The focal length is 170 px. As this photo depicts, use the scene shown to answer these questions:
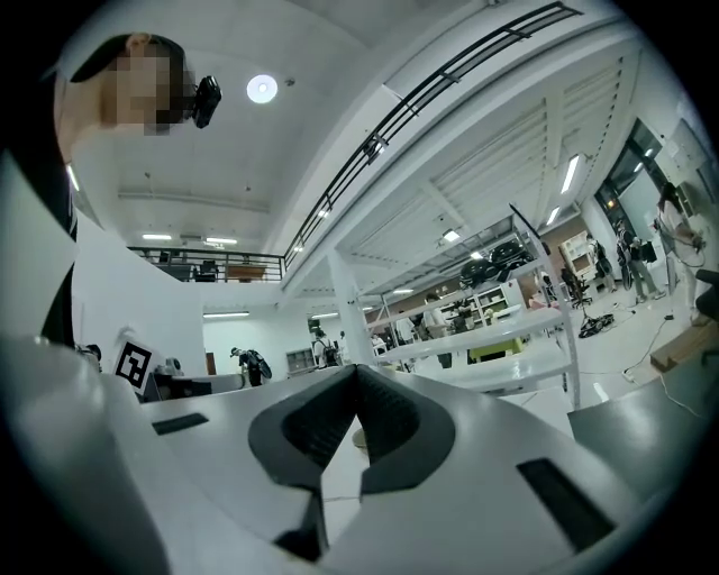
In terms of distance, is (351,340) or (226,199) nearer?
(351,340)

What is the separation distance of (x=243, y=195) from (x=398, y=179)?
492.3 cm

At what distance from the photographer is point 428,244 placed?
3650 mm

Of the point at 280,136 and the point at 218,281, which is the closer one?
the point at 280,136

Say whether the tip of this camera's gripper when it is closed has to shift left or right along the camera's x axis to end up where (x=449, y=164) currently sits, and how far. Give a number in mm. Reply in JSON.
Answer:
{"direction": "right", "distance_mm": 1101}

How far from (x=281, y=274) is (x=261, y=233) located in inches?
109.40

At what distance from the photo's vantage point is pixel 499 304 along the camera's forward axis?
177.16 inches

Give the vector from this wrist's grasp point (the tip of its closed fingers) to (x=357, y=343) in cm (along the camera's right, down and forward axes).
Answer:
(-1.4, 69.4, 192.9)

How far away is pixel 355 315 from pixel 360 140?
188.29 inches

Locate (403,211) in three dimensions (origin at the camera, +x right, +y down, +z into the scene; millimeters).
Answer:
(674, -1087, 2419)

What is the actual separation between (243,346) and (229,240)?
13.818ft

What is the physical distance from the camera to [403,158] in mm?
1507

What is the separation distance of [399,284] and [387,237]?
3.554ft

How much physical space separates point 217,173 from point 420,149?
4.932 metres

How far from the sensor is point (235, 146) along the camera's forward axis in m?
2.758

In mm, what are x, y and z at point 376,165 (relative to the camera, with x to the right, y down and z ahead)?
(194, -1309, 1660)

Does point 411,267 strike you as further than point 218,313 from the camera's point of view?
No

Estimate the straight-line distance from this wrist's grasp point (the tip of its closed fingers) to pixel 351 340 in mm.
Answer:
2134

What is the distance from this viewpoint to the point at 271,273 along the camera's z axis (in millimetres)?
4451

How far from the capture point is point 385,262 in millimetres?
4000

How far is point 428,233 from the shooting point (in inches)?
125.39

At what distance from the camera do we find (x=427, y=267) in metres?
1.930

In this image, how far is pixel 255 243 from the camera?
6.388m

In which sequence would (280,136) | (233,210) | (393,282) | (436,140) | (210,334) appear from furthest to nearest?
(233,210), (210,334), (280,136), (393,282), (436,140)

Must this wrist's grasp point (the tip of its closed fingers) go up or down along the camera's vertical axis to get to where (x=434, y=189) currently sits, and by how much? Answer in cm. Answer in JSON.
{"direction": "up", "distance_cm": 121.7}

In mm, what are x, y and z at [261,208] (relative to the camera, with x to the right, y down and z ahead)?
(-3224, -2457, 4843)

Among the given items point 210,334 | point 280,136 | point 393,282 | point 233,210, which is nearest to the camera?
point 393,282
